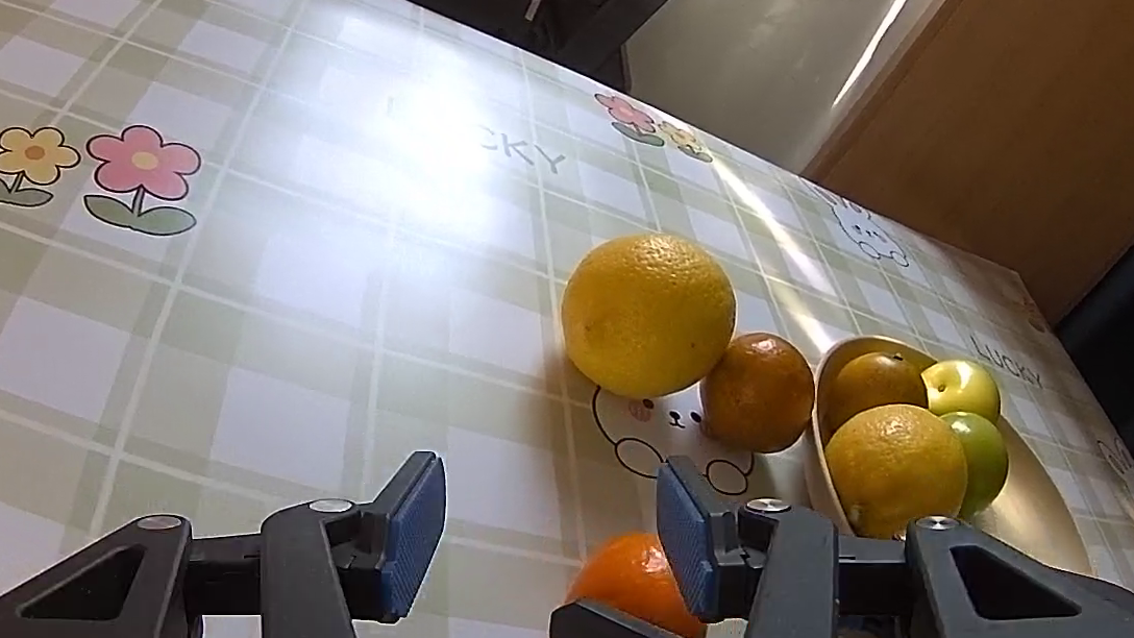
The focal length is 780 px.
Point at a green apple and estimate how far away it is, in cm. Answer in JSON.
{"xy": [984, 450], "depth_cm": 27.2}
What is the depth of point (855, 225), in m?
0.506
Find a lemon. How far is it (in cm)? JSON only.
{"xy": [648, 304], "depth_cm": 23.1}
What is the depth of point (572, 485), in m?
0.225
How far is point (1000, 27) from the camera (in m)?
0.573
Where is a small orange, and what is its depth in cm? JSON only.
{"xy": [631, 578], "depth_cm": 17.0}
